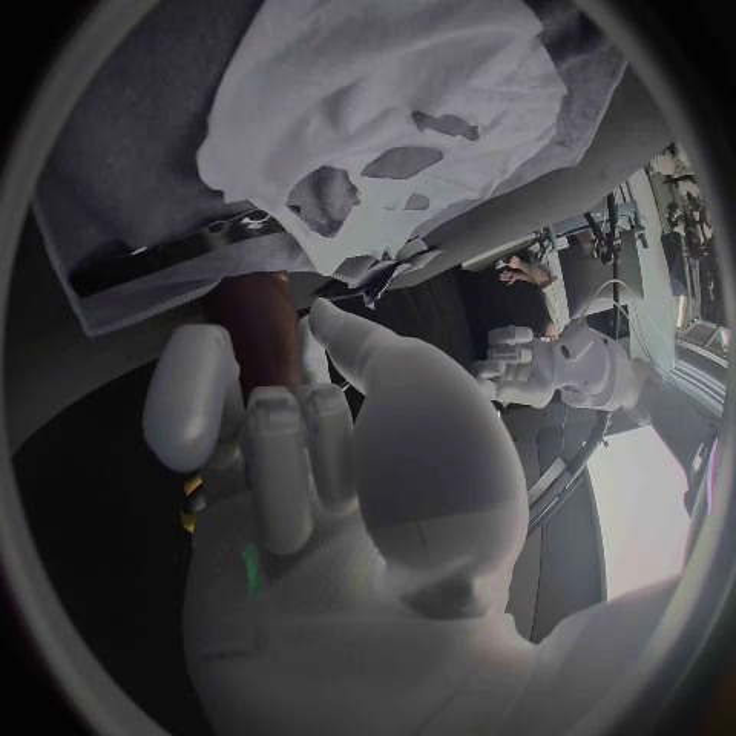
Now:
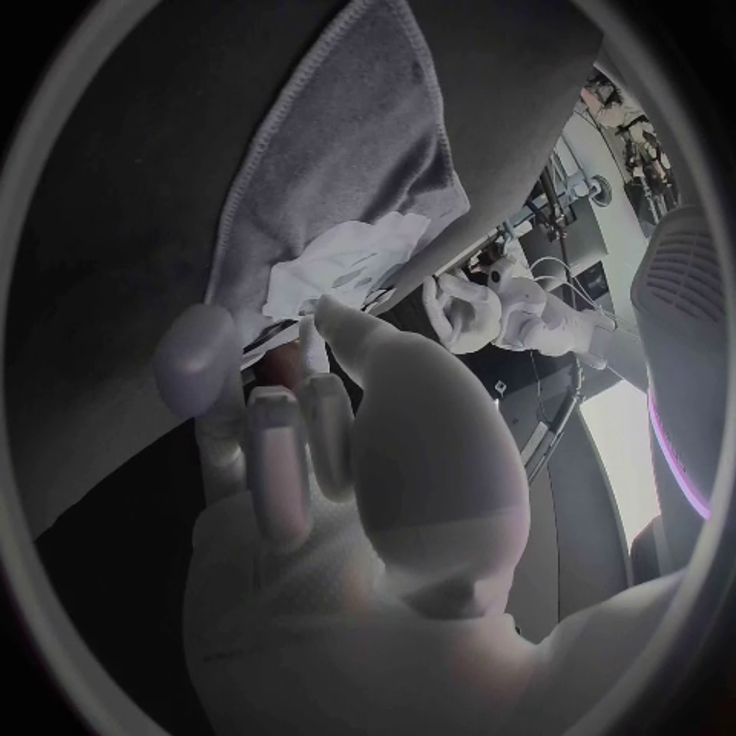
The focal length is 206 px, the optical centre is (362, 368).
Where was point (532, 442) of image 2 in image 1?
[546, 478]
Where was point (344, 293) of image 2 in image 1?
[388, 201]
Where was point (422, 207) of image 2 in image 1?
[563, 95]
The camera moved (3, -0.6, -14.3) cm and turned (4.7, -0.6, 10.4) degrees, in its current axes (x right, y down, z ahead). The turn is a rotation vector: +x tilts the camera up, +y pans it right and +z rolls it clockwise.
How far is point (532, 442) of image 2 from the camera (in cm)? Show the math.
Match in image 1: (546, 478)
Lens distortion: too large to triangulate
Depth ≈ 59.9 cm
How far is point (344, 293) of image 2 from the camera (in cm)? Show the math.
Match in image 1: (388, 201)
Lens distortion: too large to triangulate
Depth ≈ 28.7 cm
